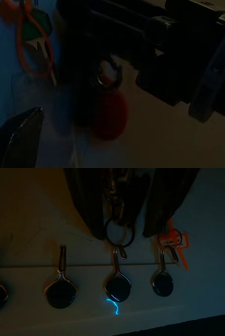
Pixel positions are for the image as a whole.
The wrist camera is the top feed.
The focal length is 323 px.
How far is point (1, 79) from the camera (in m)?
0.170
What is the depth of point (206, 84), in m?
0.137
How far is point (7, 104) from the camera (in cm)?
17.5
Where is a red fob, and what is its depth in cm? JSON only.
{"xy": [111, 115], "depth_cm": 21.6}
